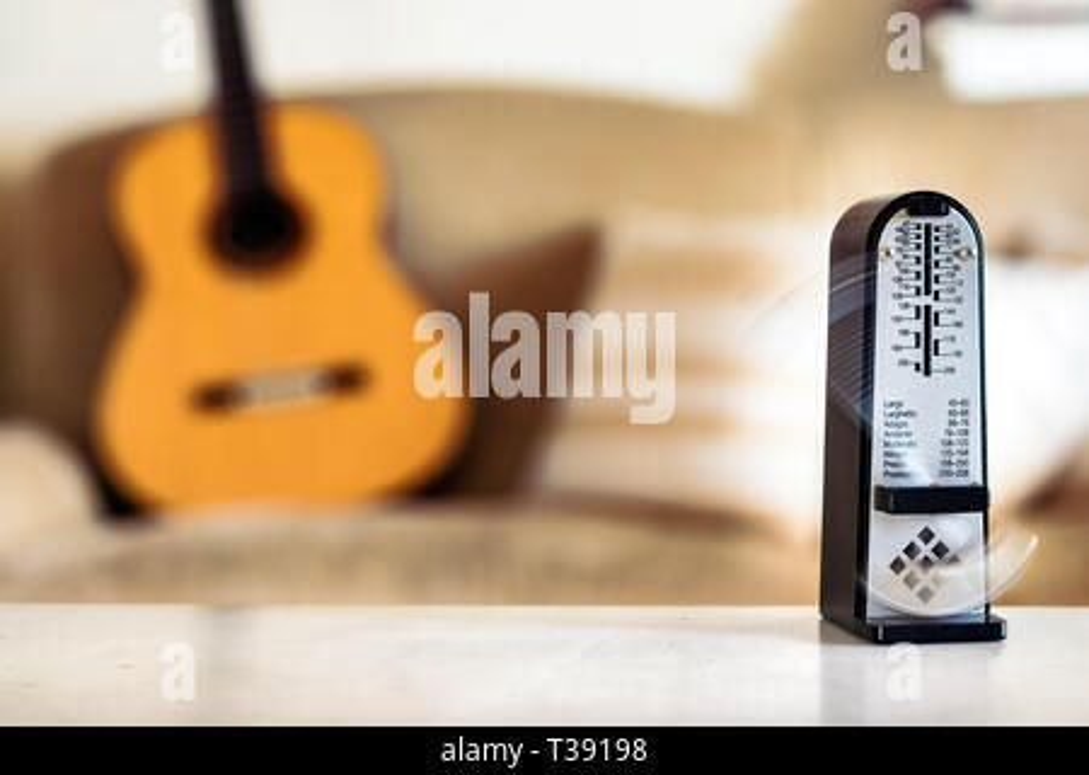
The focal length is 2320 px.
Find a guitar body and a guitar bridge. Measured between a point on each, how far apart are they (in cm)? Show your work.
Guitar body: pixel (267, 335), depth ≈ 250.3 cm
Guitar bridge: pixel (279, 388), depth ≈ 248.7 cm
Offset in the image plane ≈ 5.9 cm
Depth offset = 250.3 − 248.7 = 1.6 cm
Straight-line distance = √(offset in the image plane² + depth offset²) = √(5.9² + 1.6²) = 6.1 cm
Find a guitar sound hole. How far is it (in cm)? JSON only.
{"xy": [257, 231], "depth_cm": 255.3}
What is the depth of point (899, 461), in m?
1.354
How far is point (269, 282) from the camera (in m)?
2.519
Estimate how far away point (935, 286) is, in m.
1.354
